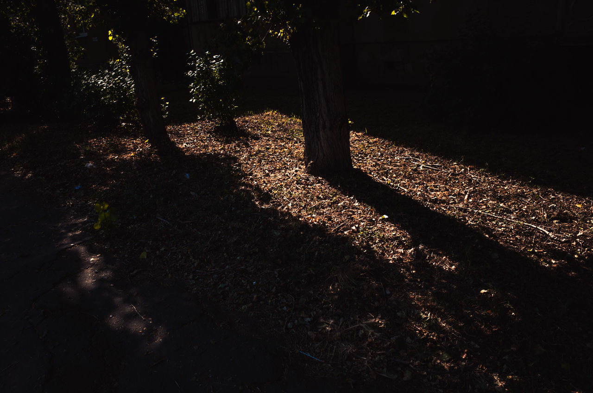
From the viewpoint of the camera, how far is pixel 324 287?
139 inches

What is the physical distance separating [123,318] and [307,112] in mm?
3470

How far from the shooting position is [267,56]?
1383 centimetres

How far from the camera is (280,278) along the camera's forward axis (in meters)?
3.72

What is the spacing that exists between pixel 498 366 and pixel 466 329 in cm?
35

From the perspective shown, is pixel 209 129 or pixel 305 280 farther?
pixel 209 129

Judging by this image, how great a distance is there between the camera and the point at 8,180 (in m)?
6.63

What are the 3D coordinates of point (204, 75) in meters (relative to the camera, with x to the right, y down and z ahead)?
(-1.90, -2.48, 8.34)

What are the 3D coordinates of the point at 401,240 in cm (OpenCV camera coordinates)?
(107, 44, 412)

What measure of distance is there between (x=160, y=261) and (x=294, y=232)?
1.42 m

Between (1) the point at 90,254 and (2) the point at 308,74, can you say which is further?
(2) the point at 308,74

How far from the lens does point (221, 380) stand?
270 centimetres

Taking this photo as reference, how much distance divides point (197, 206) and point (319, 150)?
184 centimetres

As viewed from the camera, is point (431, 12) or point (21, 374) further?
point (431, 12)

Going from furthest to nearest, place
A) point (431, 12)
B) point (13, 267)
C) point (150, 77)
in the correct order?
point (431, 12) > point (150, 77) > point (13, 267)

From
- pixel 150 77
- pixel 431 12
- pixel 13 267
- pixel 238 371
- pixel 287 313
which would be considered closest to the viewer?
pixel 238 371

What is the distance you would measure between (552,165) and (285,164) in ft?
12.8

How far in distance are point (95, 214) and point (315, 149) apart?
3042 mm

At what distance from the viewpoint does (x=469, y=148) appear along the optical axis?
6.77m

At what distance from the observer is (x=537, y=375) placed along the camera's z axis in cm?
259

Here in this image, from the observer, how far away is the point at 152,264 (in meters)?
4.12

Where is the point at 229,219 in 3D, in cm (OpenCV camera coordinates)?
(-80, 27, 482)

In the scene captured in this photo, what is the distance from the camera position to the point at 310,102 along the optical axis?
5480 millimetres
